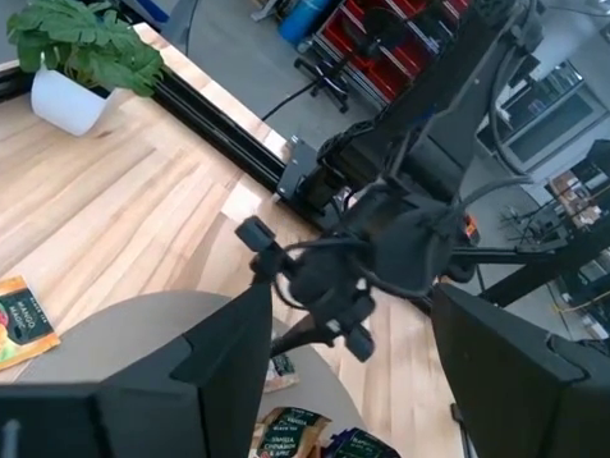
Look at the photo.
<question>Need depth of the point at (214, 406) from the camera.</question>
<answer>0.064 m</answer>
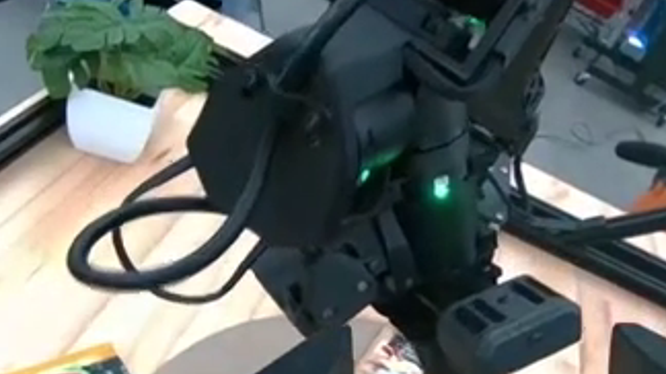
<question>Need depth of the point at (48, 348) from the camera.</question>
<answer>0.447 m</answer>
